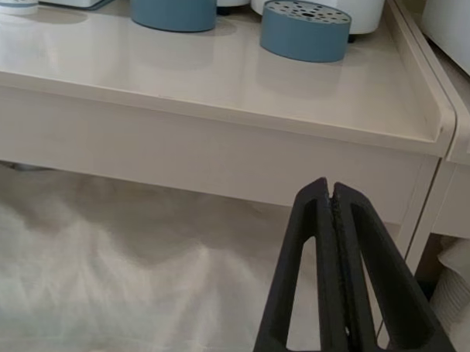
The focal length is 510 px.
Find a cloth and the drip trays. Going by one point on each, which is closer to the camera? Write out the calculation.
Cloth: at (86, 283), depth: about 76.1 cm
Drip trays: at (306, 30), depth: about 62.8 cm
Compare the depths: 62.8 < 76.1
Answer: drip trays
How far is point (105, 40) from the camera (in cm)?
60.2
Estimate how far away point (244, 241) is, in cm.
76.6
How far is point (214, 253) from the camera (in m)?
0.745
